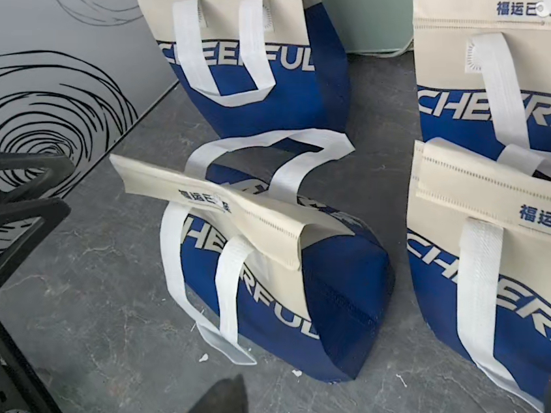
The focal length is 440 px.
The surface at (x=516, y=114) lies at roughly 29.9 centimeters from the camera.
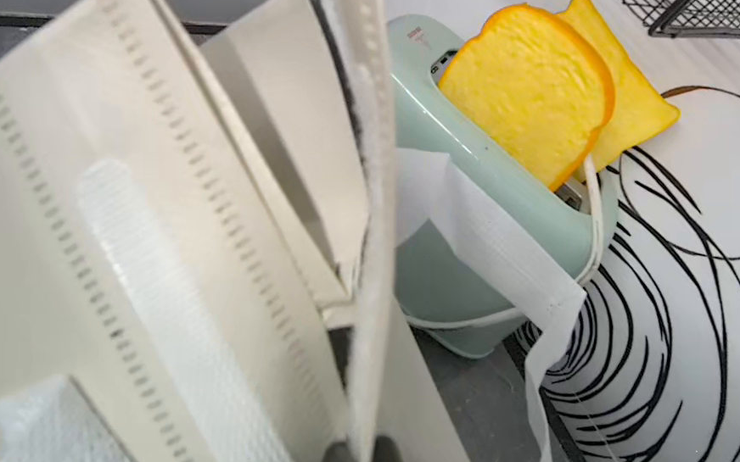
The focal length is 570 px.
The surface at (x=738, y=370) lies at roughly 43.2 centimeters from the camera.
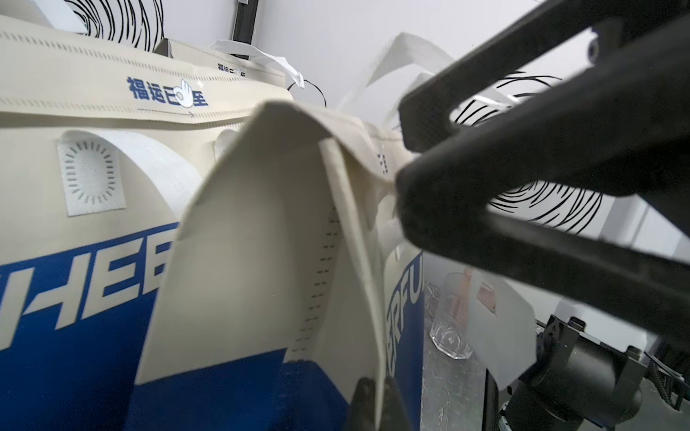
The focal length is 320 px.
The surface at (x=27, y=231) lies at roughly 13.4 centimeters from the camera.
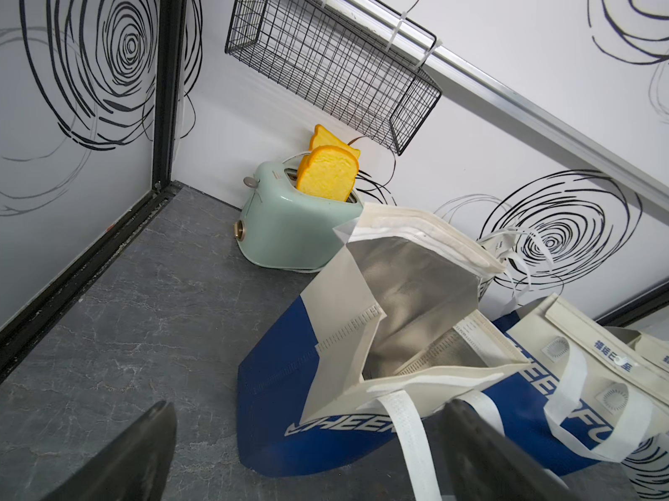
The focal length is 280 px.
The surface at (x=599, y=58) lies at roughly 50.0 centimeters from the camera.
